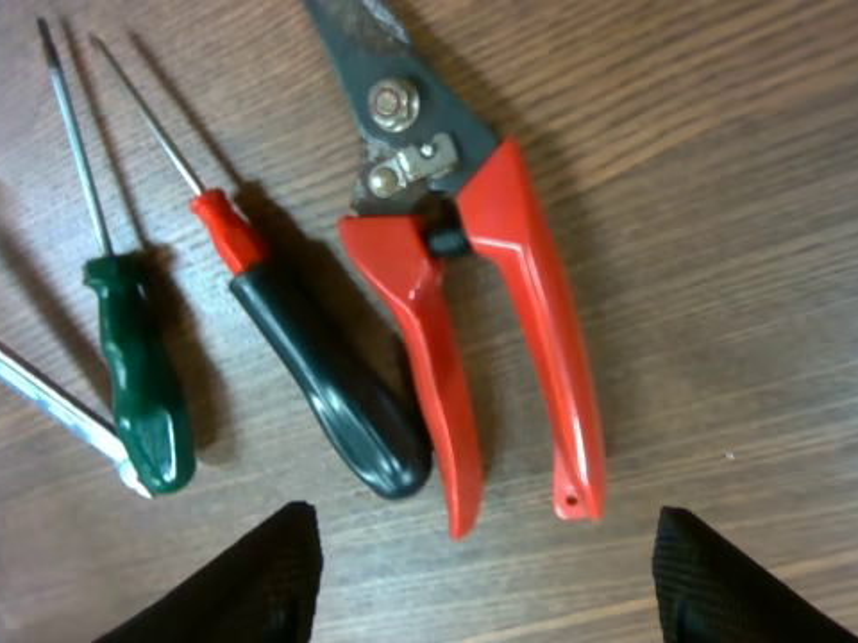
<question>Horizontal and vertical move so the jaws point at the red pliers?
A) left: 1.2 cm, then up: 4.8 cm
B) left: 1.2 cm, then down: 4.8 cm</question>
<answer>A)</answer>
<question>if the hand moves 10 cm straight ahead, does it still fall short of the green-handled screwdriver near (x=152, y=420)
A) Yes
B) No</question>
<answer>B)</answer>
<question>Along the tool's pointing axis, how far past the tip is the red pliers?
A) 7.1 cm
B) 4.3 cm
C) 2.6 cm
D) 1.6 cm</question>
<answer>A)</answer>
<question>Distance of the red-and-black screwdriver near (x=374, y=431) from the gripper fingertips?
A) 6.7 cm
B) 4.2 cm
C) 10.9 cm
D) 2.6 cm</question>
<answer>A)</answer>
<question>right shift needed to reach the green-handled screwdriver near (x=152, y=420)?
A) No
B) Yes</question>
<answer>A)</answer>
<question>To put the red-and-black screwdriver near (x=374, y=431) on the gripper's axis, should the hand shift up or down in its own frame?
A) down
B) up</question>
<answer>A)</answer>
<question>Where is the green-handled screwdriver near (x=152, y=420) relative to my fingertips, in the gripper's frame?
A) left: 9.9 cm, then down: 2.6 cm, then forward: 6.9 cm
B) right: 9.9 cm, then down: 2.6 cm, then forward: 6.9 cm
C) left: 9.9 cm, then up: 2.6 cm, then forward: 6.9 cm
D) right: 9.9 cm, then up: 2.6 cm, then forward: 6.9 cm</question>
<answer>A)</answer>
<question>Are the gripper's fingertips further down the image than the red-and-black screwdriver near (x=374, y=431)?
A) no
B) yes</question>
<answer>B)</answer>
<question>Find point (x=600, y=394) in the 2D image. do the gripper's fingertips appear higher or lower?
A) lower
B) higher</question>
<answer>A)</answer>
